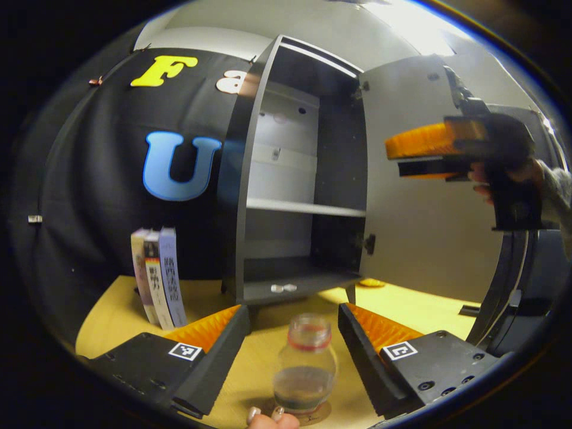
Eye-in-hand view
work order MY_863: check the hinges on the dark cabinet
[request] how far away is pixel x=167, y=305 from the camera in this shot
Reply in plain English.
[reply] About 0.339 m.
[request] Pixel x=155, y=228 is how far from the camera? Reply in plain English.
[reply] It's 0.615 m away.
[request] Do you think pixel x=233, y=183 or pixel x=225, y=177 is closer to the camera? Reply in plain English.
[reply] Pixel x=233, y=183 is nearer.
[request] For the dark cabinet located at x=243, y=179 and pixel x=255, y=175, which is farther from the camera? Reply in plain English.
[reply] Pixel x=255, y=175, it's more distant.
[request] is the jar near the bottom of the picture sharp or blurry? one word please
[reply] blurry
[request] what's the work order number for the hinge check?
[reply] the work order number is MY_863.
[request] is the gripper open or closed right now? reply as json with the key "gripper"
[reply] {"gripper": "open"}
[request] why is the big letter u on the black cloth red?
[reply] the letter u is actually blue, not red.
